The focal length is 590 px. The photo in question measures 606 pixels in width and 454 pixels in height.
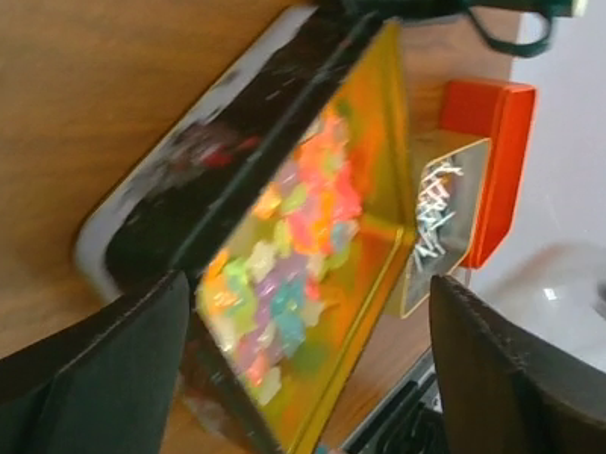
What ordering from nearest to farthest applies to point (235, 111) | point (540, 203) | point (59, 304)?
point (59, 304) < point (235, 111) < point (540, 203)

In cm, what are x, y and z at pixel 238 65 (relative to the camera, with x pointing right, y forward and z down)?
(-2.8, 25.7, -7.1)

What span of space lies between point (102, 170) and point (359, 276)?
0.671ft

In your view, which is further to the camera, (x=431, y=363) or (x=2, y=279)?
(x=431, y=363)

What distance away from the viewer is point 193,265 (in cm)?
18.8

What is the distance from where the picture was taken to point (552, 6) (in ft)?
1.242

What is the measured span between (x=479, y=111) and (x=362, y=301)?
0.265m

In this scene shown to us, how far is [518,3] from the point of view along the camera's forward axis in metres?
0.392

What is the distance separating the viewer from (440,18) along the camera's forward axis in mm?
421

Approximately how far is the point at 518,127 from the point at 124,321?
0.667 metres

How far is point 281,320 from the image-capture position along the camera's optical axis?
1.083 feet

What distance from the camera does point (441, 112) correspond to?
0.552 metres

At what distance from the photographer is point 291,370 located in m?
0.340

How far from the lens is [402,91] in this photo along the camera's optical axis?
30.4 centimetres

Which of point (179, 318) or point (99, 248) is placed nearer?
point (179, 318)

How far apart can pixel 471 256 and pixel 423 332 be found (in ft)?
0.478

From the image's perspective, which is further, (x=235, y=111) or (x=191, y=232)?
(x=235, y=111)

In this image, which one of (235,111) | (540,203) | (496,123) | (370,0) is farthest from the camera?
(540,203)

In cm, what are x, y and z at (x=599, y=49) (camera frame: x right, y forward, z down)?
(42.2, 79.8, -25.3)

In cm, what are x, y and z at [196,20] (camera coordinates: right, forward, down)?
(-4.3, 23.5, -8.3)

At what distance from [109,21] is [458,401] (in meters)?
0.164

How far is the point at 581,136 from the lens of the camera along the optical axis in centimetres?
82.9

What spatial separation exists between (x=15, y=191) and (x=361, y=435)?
0.462 meters
